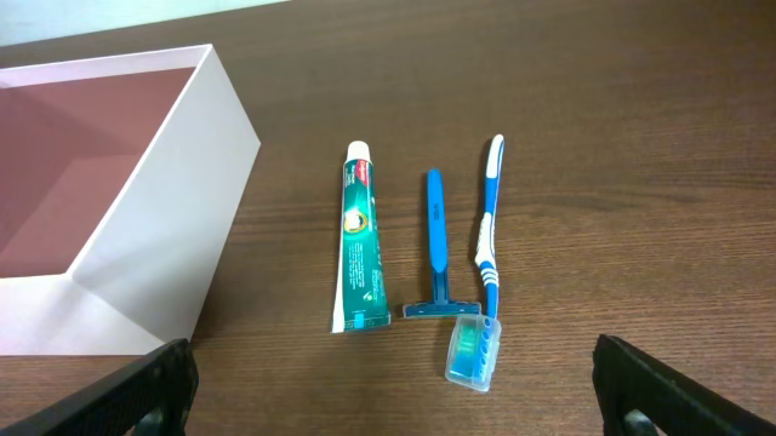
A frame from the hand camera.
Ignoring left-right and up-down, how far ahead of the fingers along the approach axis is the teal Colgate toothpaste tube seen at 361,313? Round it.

Roughly 11 cm ahead of the tips.

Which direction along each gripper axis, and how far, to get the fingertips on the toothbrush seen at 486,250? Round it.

It's 6 cm right, 5 cm down and 14 cm forward in the gripper's frame.

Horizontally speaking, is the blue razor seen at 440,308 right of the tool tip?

Yes.

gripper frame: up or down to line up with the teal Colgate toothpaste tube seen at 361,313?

It's down.

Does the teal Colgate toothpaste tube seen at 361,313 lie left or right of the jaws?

left

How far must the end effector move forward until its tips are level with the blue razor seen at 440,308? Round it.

That'd be 11 cm.

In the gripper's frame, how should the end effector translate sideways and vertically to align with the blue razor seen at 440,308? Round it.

To center the blue razor seen at 440,308 on the tool axis, the gripper moves 3 cm right and 7 cm down.

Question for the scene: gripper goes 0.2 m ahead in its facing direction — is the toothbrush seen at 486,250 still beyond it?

No.

